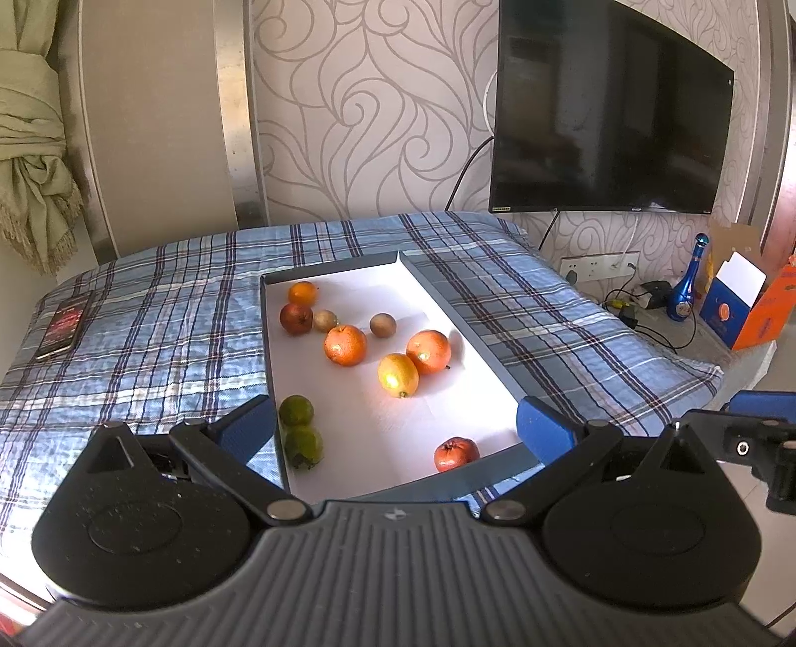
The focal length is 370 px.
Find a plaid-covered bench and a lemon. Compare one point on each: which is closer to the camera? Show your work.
Plaid-covered bench: pixel (149, 324), depth ~ 41.2 cm
Lemon: pixel (398, 375), depth ~ 29.6 cm
Depths: 29.6 < 41.2
Closer: lemon
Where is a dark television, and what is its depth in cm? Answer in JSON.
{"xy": [610, 105], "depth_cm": 66.0}
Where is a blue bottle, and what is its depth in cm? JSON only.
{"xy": [689, 281], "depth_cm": 96.5}
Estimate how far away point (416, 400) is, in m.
0.307
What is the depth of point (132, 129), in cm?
50.2
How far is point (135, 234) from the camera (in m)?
0.613
